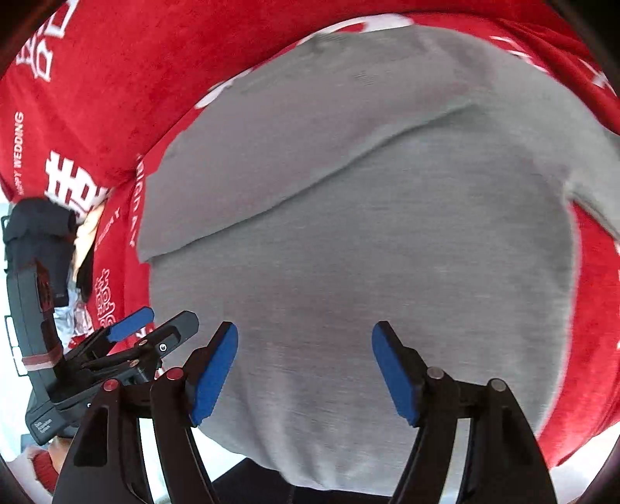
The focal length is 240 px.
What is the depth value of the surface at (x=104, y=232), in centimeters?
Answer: 51.8
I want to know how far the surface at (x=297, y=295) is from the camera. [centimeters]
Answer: 16.1
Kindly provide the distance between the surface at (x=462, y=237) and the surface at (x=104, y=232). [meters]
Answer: 0.798
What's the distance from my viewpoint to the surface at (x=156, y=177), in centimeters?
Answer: 29.6
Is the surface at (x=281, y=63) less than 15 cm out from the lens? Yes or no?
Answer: No.
